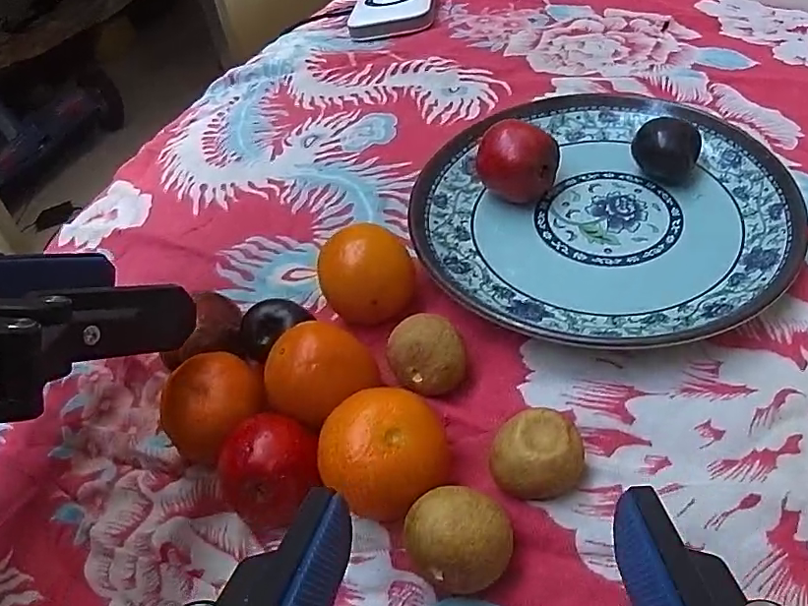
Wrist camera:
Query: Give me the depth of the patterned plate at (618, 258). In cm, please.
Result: ~20.7cm
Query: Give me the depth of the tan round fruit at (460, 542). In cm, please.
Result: ~13.1cm
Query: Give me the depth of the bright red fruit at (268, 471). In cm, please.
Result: ~14.5cm
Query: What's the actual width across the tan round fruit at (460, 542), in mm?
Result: ~26mm
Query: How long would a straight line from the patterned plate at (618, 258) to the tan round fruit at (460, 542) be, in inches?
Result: ~4.7in
